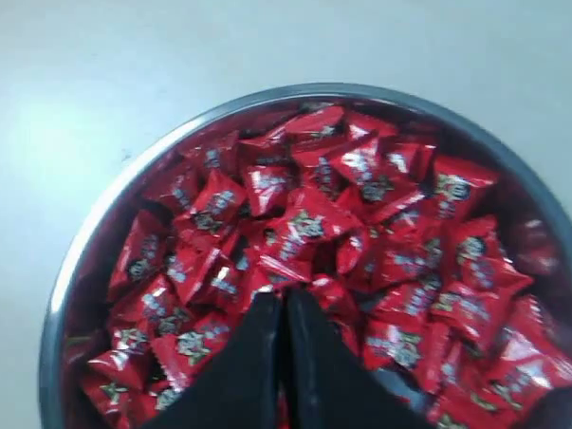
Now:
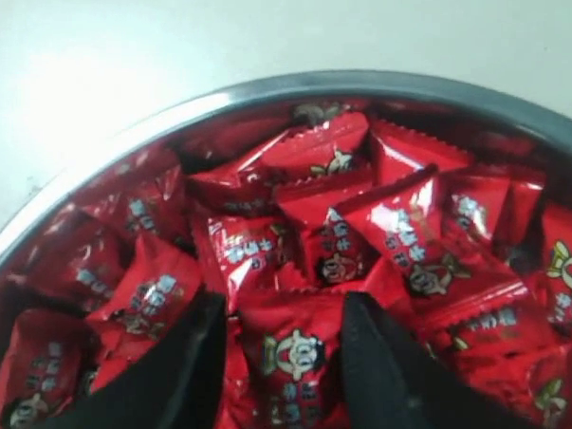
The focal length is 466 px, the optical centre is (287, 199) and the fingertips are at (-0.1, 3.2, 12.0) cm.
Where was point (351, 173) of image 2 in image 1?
[333, 138]
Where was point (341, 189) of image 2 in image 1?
[326, 147]
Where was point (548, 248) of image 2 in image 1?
[436, 177]
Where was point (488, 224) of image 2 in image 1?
[406, 166]
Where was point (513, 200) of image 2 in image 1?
[420, 154]
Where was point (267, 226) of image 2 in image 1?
[282, 171]
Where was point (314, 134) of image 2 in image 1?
[313, 117]
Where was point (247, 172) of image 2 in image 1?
[272, 139]
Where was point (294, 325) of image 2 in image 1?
[301, 211]
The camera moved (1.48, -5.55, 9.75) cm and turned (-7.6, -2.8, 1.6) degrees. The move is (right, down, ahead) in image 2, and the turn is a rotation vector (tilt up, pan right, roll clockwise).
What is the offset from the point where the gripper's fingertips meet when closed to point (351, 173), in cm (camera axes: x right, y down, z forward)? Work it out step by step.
Same point in image 1: (333, 138)
Lens distortion: small
With the camera's turn undone = (333, 138) rotated by (7.6, 2.8, -1.6) degrees = (355, 71)
Disparity in y = 71 − 173 = -102 px
Pixels from centre = 71 − 199 = -128 px
Depth = (focal length × move down − pixels from centre × move ahead) / disparity = (466 × (-5.55) − (-128) × 9.75) / (-102) = (-2586.3 − (-1248)) / (-102) = -1338.3 / (-102) = 13.1 cm
Right of the camera = (x − centre x) × depth / focal length = (351 − 287) × 13.1 / 466 = 1.8 cm
Down from the camera = (y − centre y) × depth / focal length = (173 − 199) × 13.1 / 466 = -0.7 cm
From the fingertips = (right, down, depth) − fingertips = (1.8, -0.7, 13.1) − (-0.1, 3.2, 12.0) = (1.9, -3.9, 1.1) cm
Between the fingers? no
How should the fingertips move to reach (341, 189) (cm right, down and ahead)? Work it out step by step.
Same point in image 1: (326, 147)
Lens distortion: small
With the camera's turn undone = (326, 147) rotated by (7.6, 2.8, -1.6) degrees = (348, 81)
Disparity in y = 81 − 189 = -108 px
Pixels from centre = 81 − 199 = -118 px
Depth = (focal length × move down − pixels from centre × move ahead) / disparity = (466 × (-5.55) − (-118) × 9.75) / (-108) = (-2586.3 − (-1150.5)) / (-108) = -1435.8 / (-108) = 13.3 cm
Right of the camera = (x − centre x) × depth / focal length = (341 − 287) × 13.3 / 466 = 1.5 cm
Down from the camera = (y − centre y) × depth / focal length = (189 − 199) × 13.3 / 466 = -0.3 cm
From the fingertips = (right, down, depth) − fingertips = (1.5, -0.3, 13.3) − (-0.1, 3.2, 12.0) = (1.6, -3.5, 1.3) cm
Between the fingers? no
